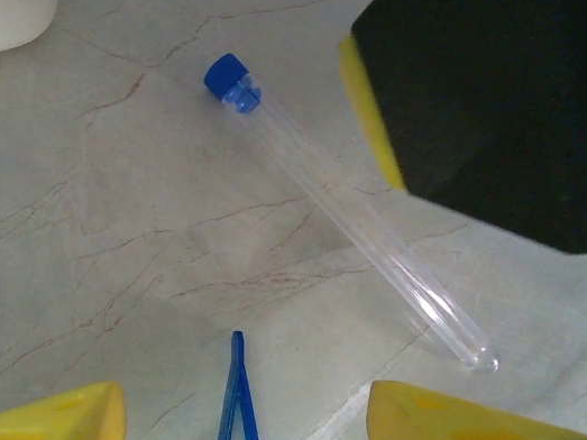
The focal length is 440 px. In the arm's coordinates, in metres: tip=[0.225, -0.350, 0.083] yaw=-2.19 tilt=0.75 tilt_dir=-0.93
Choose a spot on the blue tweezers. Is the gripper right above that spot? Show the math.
Blue tweezers: pixel (237, 360)
Where the gripper would land: (195, 385)
Gap right in the picture ~ 0.014 m
Gap up in the picture ~ 0.008 m
Picture right, in the arm's axes = (cos(yaw), sin(yaw)) = (cos(-2.19), sin(-2.19)) = (-0.580, -0.814)
Picture up, in the arm's axes = (-sin(yaw), cos(yaw)) = (0.814, -0.580)
Move = gap right * picture right + gap up * picture up = 0.014 * (-0.580, -0.814) + 0.008 * (0.814, -0.580) = (-0.002, -0.016) m
Goal = tip + move = (0.225, -0.350) + (-0.002, -0.016) = (0.223, -0.366) m
Distance to move = sqrt((-0.002)**2 + (-0.016)**2) = 0.016 m
Lined up (within 0.02 m)? 0.016 < 0.02, so yes
